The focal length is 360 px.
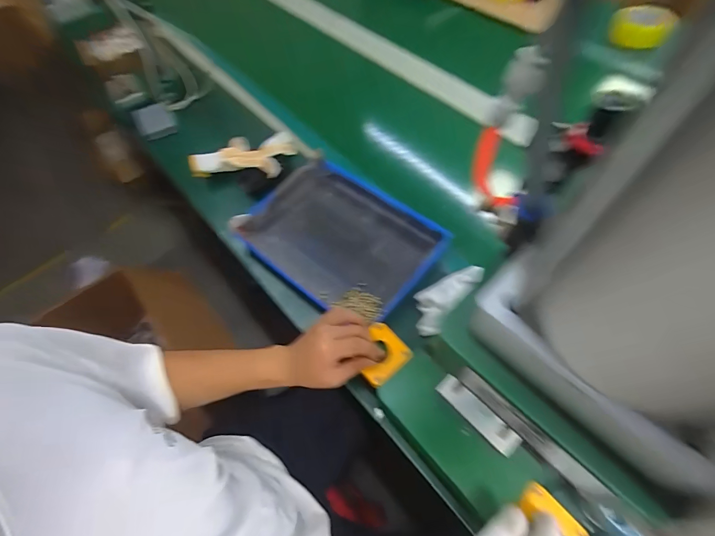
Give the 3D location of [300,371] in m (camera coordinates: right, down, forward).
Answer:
(-0.076, 0.137, 0.472)

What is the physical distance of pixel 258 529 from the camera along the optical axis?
1.188 ft

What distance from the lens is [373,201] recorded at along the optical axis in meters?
0.668

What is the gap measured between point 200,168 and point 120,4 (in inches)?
14.54

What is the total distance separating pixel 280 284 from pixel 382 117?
1.122 metres

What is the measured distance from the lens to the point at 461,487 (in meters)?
0.402

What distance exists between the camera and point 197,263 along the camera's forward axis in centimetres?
212.7

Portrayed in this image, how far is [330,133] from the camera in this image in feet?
5.727

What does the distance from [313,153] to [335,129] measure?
1.042m

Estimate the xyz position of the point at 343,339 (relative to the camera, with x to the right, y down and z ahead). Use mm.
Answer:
(-18, 92, 455)

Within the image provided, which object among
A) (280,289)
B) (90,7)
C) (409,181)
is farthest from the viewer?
(409,181)

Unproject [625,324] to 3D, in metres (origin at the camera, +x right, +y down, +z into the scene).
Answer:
(0.103, 0.022, 0.138)

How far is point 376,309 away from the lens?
57.6 cm

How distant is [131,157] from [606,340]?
79.00 inches

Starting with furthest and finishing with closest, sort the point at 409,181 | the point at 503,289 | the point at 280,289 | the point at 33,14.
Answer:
the point at 409,181 → the point at 33,14 → the point at 280,289 → the point at 503,289

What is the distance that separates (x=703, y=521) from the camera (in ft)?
0.464

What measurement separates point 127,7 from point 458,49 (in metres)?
1.107

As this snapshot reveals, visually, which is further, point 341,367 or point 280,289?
point 280,289

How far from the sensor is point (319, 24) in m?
1.049

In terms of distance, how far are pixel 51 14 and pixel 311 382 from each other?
89.0 centimetres

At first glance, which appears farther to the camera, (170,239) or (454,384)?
(170,239)

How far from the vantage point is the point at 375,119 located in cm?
155.1

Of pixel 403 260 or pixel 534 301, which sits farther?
pixel 403 260
